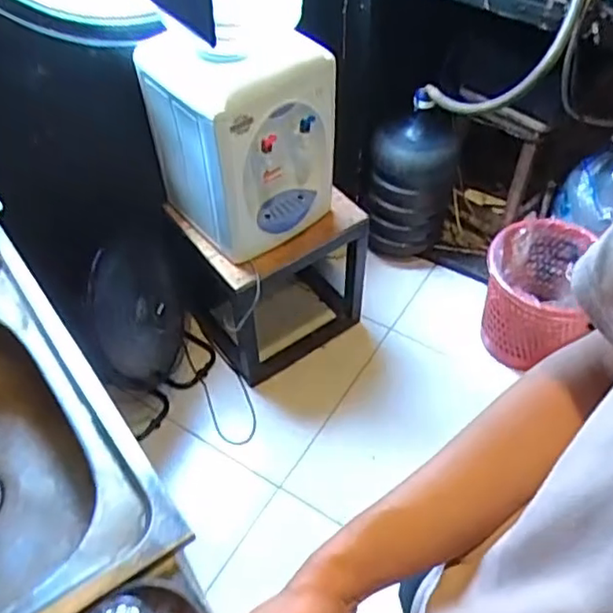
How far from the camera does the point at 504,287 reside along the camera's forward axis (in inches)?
60.85

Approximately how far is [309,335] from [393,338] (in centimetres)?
24.0

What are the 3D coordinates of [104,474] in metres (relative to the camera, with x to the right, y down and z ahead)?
(-0.260, 0.216, 0.788)

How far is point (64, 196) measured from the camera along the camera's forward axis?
4.894 feet

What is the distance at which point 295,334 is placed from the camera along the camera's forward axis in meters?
1.778

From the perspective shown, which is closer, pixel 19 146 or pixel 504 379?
pixel 19 146

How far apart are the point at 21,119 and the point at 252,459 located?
0.951 m

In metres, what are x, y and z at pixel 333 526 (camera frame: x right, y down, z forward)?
(0.063, 0.513, 1.432)

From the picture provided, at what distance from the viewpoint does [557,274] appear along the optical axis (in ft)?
5.583

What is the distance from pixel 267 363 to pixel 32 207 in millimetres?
713

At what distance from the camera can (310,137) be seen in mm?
1296

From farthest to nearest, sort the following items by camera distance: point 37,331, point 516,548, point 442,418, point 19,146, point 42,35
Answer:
point 442,418 > point 19,146 > point 42,35 > point 37,331 > point 516,548

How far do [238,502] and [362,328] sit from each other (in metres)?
0.636

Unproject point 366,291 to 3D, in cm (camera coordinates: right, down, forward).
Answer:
(17.9, -4.5, 185.8)

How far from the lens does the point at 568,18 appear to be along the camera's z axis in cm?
122.2

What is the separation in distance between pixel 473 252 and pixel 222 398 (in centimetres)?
92.1

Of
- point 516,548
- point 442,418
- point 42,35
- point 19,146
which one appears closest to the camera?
point 516,548

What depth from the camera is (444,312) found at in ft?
5.938

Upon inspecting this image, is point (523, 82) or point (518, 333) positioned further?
point (518, 333)

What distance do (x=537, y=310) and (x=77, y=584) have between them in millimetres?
1205

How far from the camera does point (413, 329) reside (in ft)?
5.835

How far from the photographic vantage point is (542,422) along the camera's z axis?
408 millimetres

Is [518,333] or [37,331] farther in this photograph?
[518,333]
